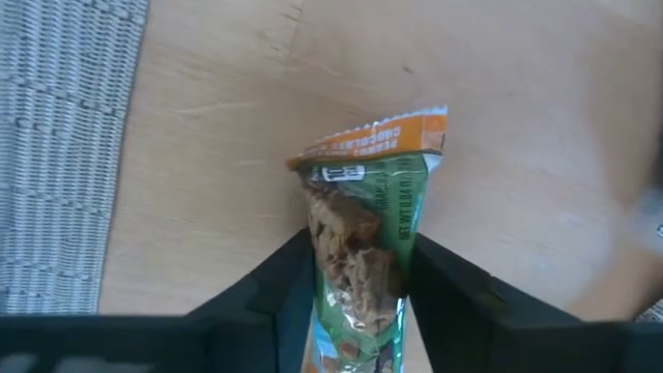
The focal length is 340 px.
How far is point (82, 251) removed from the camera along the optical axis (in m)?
0.092

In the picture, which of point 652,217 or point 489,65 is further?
point 652,217

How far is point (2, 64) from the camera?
0.074 m

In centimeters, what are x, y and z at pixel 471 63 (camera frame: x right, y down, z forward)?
(3.5, -3.0, 8.3)

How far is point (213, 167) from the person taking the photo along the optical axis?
8.7cm

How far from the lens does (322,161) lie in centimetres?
8.5

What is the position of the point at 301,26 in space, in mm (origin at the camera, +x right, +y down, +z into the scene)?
(-7, -37, 77)

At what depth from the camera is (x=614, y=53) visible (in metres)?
0.085

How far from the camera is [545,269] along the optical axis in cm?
10.7

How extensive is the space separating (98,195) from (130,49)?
0.126 ft

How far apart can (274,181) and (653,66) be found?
4.10 inches

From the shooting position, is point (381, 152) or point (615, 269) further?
point (615, 269)

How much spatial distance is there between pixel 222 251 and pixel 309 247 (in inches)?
1.08

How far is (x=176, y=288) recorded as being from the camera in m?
0.098

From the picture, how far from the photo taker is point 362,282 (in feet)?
0.278

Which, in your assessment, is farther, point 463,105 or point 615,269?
point 615,269

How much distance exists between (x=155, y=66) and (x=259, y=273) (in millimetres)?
53

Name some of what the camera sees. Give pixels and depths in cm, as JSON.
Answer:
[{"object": "green-and-orange granola bar", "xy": [362, 224], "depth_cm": 8.3}]
